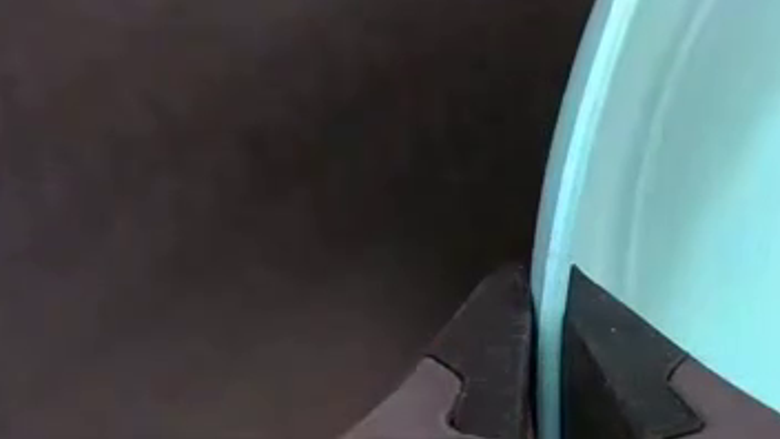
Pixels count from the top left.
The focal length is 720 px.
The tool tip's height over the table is 9.2 cm.
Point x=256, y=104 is 0.0 cm above the table.
